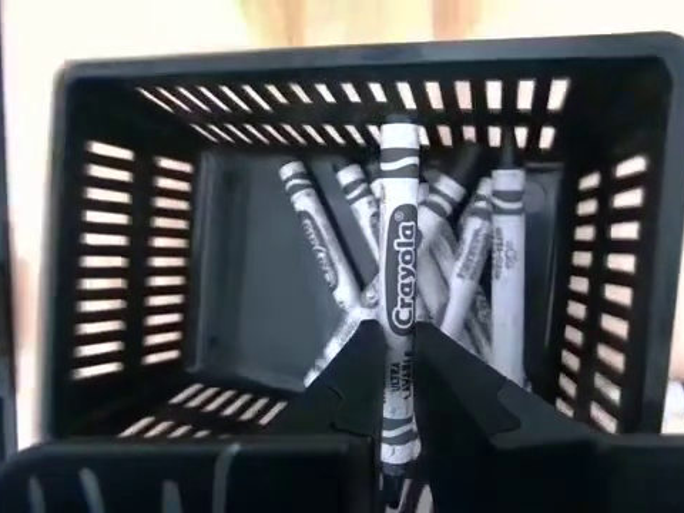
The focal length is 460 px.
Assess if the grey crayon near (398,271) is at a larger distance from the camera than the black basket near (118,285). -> Nope
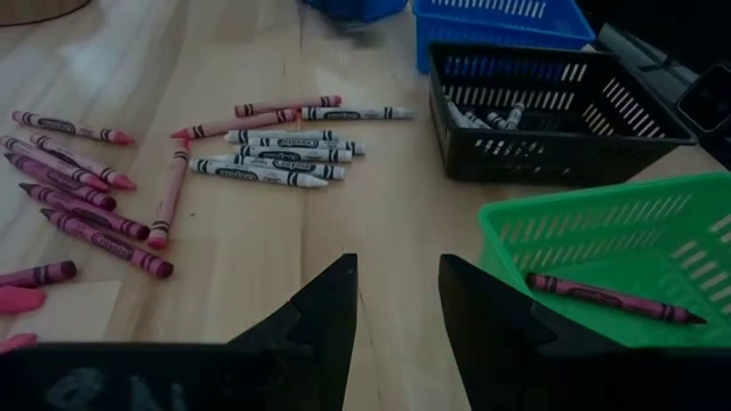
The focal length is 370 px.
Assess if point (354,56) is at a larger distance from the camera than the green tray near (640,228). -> Yep
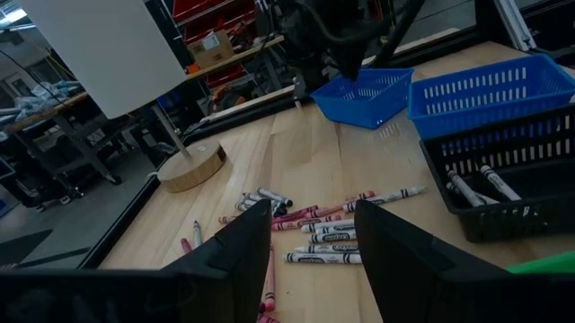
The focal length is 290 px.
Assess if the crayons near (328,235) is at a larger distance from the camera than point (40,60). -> Nope
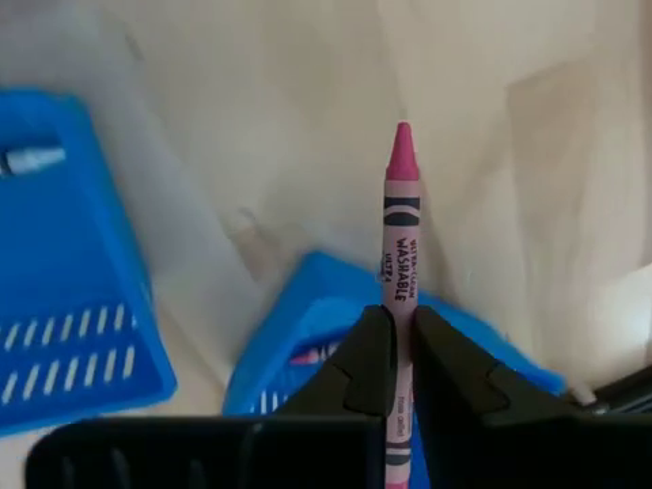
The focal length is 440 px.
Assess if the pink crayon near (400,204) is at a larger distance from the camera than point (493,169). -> Nope
